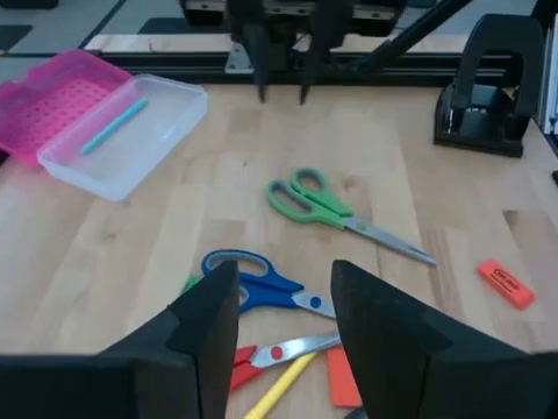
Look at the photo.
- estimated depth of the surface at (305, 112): 21.8 inches
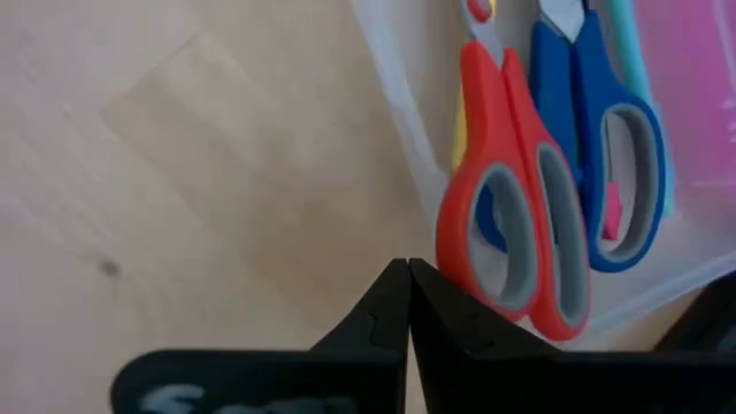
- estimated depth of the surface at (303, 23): 5.5 inches
